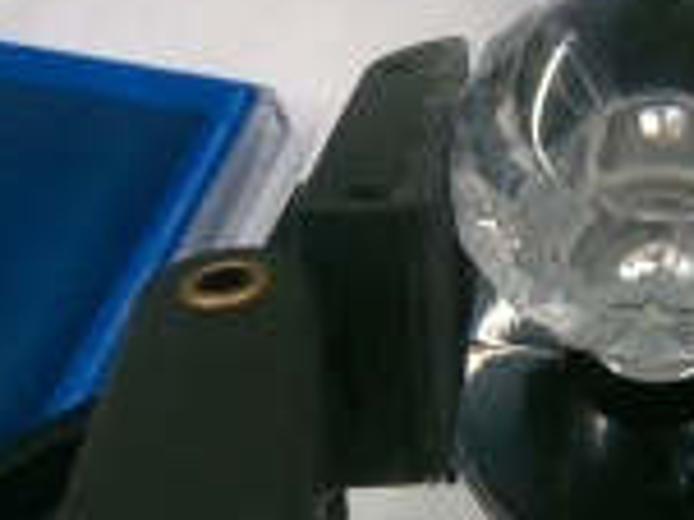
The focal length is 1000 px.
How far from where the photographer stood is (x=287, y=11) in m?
0.248

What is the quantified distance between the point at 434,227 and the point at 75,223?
148mm

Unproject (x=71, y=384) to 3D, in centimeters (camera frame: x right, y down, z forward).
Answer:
(-4.7, 2.2, 19.5)

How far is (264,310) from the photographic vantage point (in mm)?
73

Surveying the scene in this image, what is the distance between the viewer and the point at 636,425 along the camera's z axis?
10.0cm

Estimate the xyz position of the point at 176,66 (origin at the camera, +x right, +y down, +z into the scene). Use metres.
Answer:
(-0.038, -0.046, 0.248)

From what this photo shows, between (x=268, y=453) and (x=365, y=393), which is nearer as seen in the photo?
(x=268, y=453)

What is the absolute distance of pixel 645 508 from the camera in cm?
9.8

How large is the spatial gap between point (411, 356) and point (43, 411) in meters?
0.129

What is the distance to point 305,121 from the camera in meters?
0.229

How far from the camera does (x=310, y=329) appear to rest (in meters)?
0.071

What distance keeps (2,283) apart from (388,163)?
5.88 inches

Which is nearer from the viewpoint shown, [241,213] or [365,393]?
[365,393]

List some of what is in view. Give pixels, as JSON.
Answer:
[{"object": "faceted clear crystal knob", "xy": [664, 172]}]

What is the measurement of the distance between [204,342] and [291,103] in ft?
0.549

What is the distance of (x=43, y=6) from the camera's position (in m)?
0.271

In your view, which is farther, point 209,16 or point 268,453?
point 209,16

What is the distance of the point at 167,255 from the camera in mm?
204
